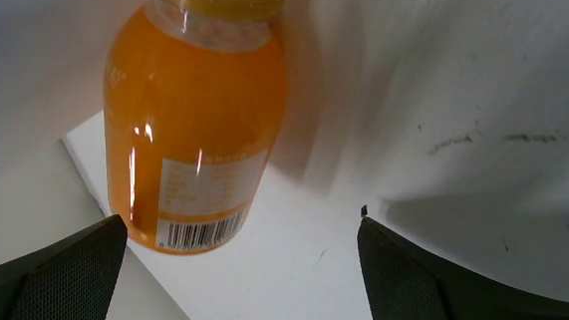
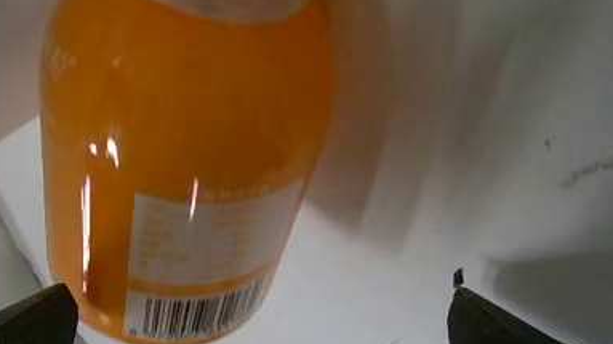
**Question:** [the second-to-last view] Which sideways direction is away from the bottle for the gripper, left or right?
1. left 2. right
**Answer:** 2

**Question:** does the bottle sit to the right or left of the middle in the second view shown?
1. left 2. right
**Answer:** 1

